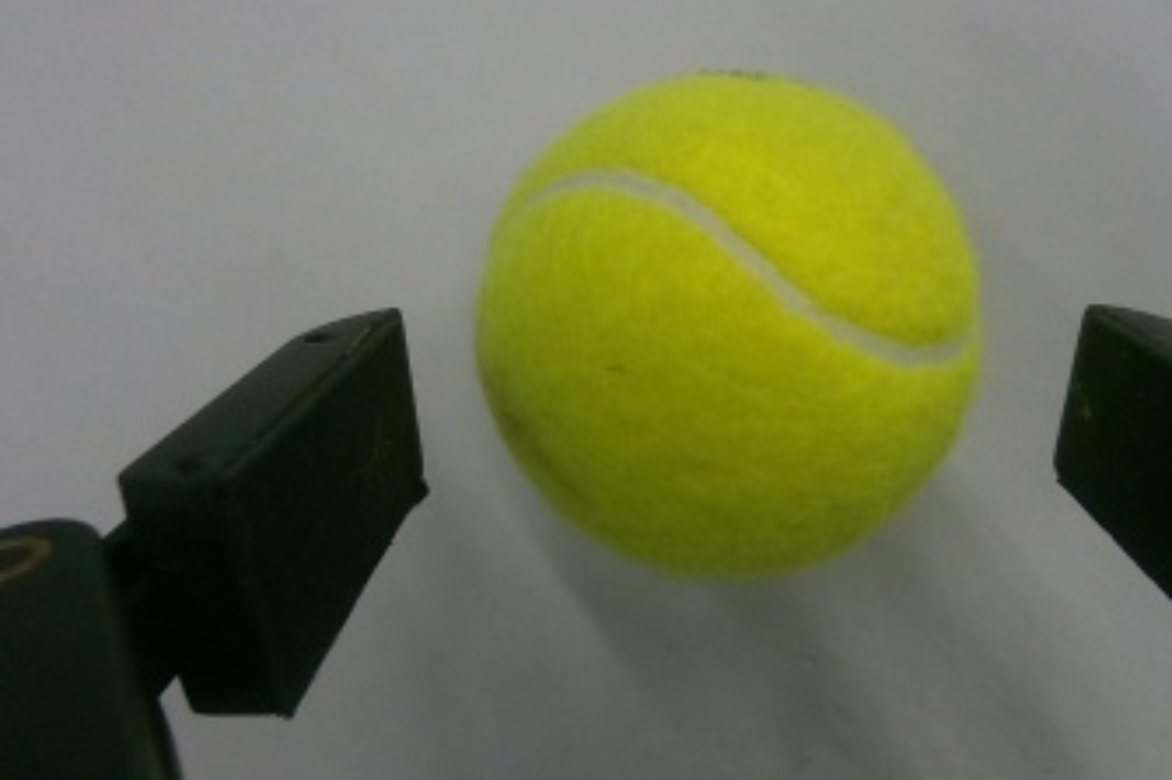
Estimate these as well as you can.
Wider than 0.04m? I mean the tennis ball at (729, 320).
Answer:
yes
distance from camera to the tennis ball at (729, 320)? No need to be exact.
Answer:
That's 7cm.
